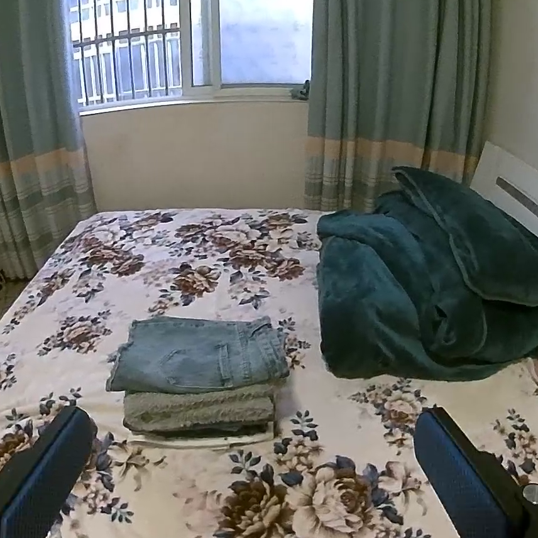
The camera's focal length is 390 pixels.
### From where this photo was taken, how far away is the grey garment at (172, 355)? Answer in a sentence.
Looking through the camera, the grey garment at (172, 355) is about 75.9 centimetres away.

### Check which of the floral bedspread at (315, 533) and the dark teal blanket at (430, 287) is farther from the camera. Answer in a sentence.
Of the floral bedspread and the dark teal blanket, the more remote from the camera is the dark teal blanket.

